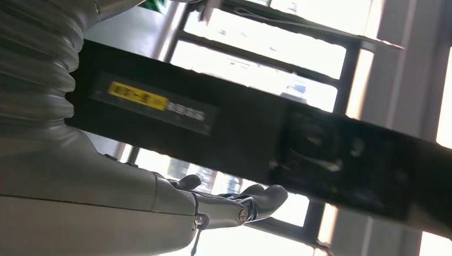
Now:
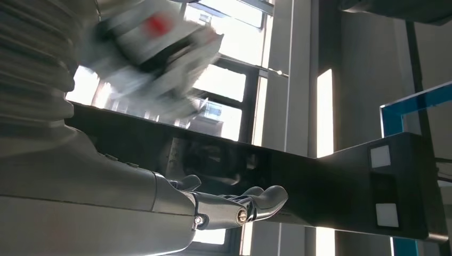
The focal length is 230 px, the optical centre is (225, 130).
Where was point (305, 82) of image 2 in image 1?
[426, 54]
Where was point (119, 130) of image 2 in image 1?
[239, 102]
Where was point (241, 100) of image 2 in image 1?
[337, 77]
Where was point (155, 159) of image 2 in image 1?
[274, 136]
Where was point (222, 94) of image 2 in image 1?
[311, 68]
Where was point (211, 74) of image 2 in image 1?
[304, 47]
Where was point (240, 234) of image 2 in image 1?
[320, 218]
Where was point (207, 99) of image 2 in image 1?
[293, 73]
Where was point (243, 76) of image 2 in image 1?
[343, 48]
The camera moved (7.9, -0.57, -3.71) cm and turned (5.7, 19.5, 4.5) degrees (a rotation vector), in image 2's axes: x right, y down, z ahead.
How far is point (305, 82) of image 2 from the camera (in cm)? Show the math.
In image 1: (426, 54)
Lens distortion: small
Corrected for the turn = (426, 54) rotated by (-5.7, -19.5, -4.5) degrees = (309, 81)
Disparity in x = 309 - 305 = 4 px, too small to triangulate
Depth ≈ 358.0 cm
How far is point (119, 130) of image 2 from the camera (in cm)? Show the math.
In image 1: (239, 102)
Lens distortion: small
Corrected for the turn = (239, 102) rotated by (-5.7, -19.5, -4.5) degrees = (158, 127)
Disparity in x = 158 - 119 = 39 px
Pixels from centre = 158 - 225 = -67 px
Depth = (focal length * move right - pixels from centre * move ahead) / disparity = (230 * 7.9 - (-67) * (-3.71)) / 39 = (1817 - 248.57) / 39 = 1568.43 / 39 = 40.2 cm
